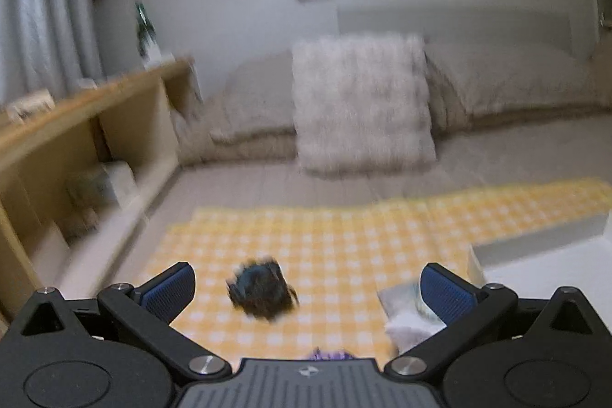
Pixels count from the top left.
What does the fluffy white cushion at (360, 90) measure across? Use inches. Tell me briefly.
Around 13.6 inches across.
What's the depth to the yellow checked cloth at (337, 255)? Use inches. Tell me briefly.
22.6 inches or so.
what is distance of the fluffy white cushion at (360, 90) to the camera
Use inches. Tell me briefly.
Roughly 31.8 inches from the viewpoint.
